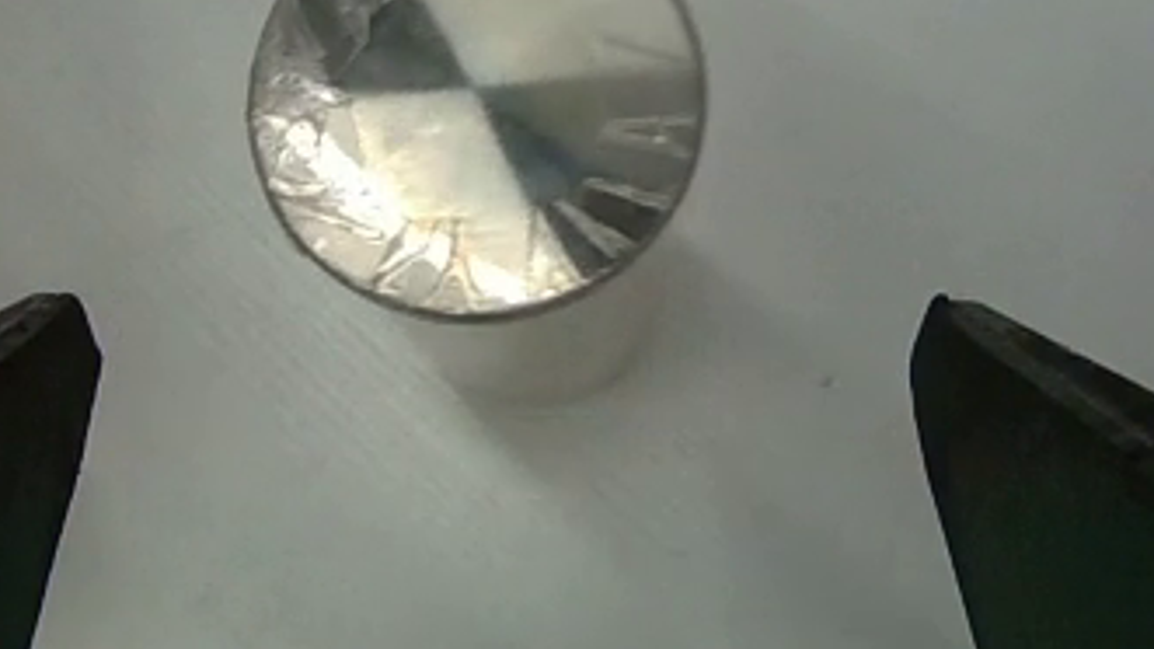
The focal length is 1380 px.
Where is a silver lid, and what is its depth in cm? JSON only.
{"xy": [479, 81], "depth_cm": 20.3}
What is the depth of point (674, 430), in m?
0.333
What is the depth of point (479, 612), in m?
0.324
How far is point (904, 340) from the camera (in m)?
0.335
